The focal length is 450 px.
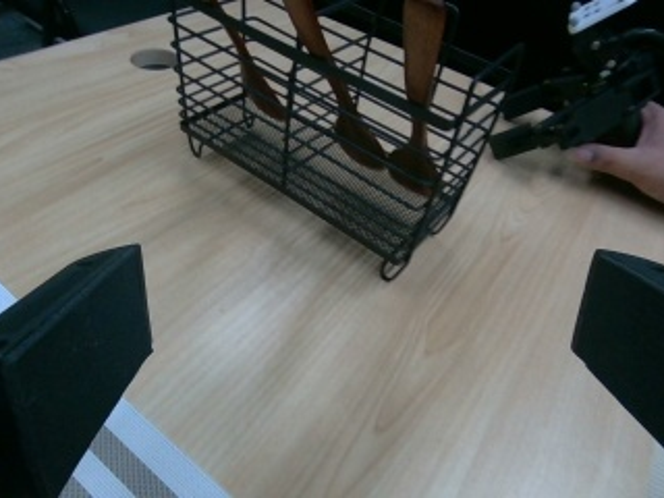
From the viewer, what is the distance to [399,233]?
1.058 feet

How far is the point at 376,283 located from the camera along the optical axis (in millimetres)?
300

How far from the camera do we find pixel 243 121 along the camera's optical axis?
0.383 m

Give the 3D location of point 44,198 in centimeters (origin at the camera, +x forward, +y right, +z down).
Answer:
(30.8, -20.1, -3.6)

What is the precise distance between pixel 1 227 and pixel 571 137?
426mm

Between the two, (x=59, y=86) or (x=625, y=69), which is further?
(x=59, y=86)

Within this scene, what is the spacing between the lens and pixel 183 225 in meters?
0.310

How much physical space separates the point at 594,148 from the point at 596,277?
0.358 m

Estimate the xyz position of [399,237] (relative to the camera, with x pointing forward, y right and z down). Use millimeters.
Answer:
(329, 49, -8)

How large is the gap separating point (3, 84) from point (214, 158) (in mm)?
216

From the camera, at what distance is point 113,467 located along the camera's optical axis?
7.91 inches

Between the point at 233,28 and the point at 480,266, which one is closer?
the point at 233,28

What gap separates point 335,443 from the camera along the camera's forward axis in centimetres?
22.5

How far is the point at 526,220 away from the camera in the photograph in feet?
1.210

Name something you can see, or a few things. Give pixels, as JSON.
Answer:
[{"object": "basket", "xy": [337, 133]}]

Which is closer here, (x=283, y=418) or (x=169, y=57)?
(x=283, y=418)

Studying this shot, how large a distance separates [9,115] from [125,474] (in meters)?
0.322

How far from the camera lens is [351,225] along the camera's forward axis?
333 mm
